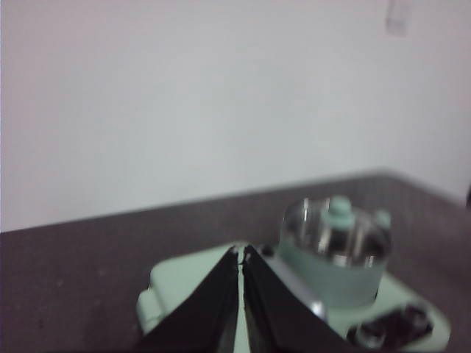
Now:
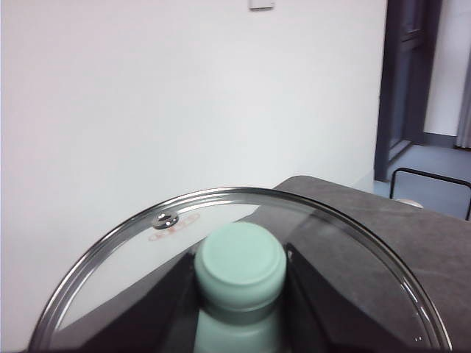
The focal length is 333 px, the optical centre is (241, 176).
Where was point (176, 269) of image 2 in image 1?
on the gripper
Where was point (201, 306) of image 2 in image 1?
on the gripper
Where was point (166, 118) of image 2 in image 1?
[297, 82]
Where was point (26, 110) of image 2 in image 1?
[219, 48]
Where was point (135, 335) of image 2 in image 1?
on the gripper
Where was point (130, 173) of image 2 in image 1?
[261, 113]
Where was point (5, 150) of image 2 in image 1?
[200, 69]
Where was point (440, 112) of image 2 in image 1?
out of view
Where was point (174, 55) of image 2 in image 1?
[317, 37]
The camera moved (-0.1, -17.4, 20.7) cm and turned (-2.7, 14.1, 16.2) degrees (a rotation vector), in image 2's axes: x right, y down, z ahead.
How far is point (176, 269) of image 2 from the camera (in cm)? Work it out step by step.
Match in image 1: it moves with the camera, so can't triangulate
Depth ≈ 10.2 cm
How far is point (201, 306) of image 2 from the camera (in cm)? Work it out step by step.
Match in image 1: it moves with the camera, so can't triangulate
Depth ≈ 10.2 cm
